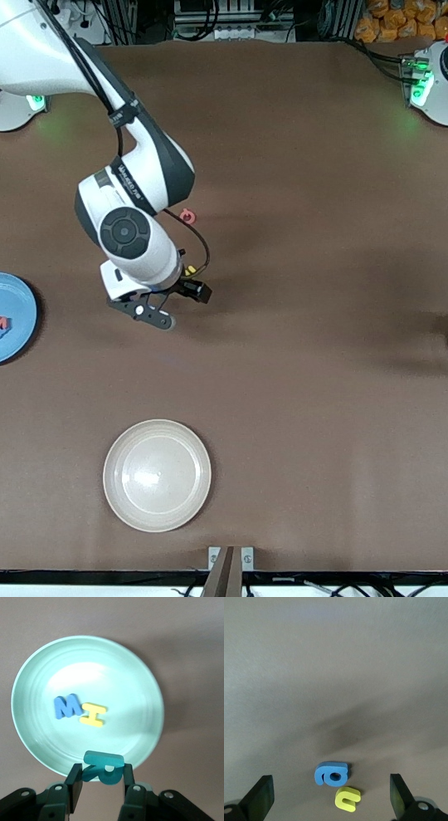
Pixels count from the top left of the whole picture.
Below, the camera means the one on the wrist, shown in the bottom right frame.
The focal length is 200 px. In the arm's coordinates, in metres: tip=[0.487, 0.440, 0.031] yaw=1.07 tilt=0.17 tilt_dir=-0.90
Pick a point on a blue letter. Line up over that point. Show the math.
Blue letter: at (332, 773)
Going straight down, the gripper lands at: (336, 756)
Offset right in the picture ≈ -0.004 m
Offset up in the picture ≈ -0.017 m
Picture right, in the arm's axes = (cos(yaw), sin(yaw)) = (cos(1.07), sin(1.07)) = (0.480, 0.877)
Picture up, in the arm's axes = (-sin(yaw), cos(yaw)) = (-0.877, 0.480)
Move = offset right · picture right + offset up · picture up = -0.004 · (0.480, 0.877) + (-0.017) · (-0.877, 0.480) = (0.013, -0.012) m
Goal = tip + move = (0.487, 0.440) + (0.013, -0.012) = (0.500, 0.428) m
Length of the move = √(0.013² + (-0.012)²) = 0.018 m
Lined up already (within 0.02 m)? 0.018 < 0.02, so yes
